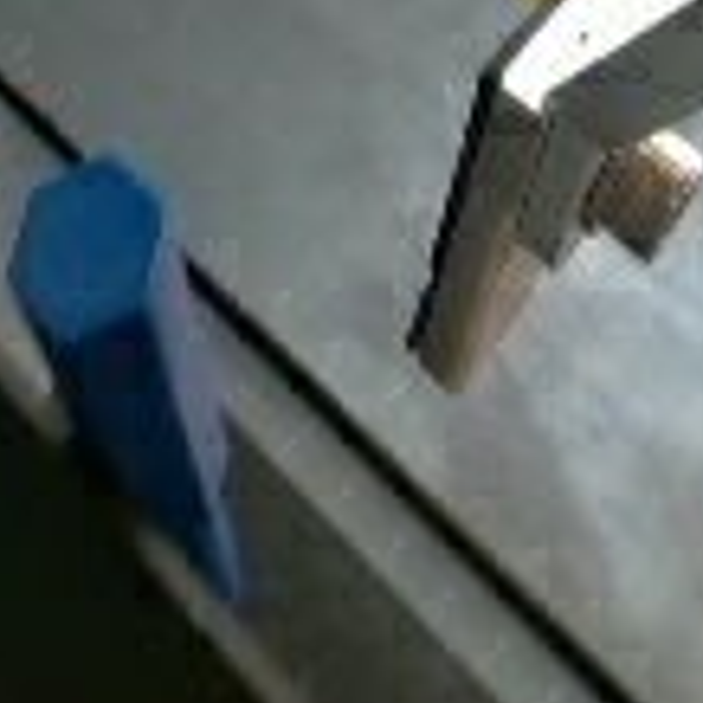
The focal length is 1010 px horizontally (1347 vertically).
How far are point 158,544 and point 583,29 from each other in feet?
0.264

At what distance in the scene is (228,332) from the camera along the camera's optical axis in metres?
0.401

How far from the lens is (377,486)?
0.376 m

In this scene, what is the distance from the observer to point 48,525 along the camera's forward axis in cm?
15.1

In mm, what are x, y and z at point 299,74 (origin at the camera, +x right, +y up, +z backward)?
(-24, 94, -455)

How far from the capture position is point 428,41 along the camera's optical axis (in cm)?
46.9

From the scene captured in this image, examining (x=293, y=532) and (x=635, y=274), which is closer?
(x=293, y=532)

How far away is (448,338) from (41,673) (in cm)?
7.6

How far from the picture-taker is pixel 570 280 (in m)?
0.418

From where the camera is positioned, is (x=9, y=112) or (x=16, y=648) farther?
(x=9, y=112)

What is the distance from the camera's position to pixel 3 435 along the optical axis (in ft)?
0.505

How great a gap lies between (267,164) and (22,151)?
10.4 cm

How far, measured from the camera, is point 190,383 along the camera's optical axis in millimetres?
150

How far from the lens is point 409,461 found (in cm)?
37.8

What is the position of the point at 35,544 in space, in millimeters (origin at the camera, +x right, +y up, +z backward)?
(-49, -23, -152)

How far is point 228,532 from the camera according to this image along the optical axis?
21.1 centimetres

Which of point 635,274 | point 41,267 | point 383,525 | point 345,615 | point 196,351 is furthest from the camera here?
point 635,274

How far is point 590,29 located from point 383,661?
0.421ft

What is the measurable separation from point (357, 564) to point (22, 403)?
88 mm

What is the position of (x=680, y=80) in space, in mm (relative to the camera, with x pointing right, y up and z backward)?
(29, 18, -96)

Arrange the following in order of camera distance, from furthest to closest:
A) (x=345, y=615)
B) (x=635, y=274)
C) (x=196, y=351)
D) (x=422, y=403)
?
1. (x=635, y=274)
2. (x=422, y=403)
3. (x=345, y=615)
4. (x=196, y=351)

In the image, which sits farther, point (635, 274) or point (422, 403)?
point (635, 274)

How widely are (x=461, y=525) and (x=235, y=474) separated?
0.159 m
